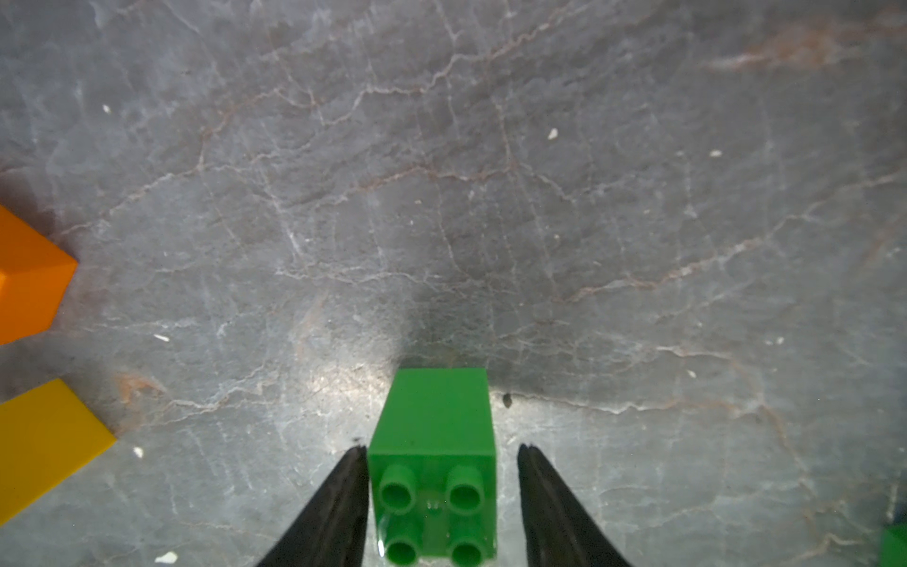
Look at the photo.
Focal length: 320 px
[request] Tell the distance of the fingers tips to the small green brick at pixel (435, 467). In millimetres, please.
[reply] roughly 20 millimetres
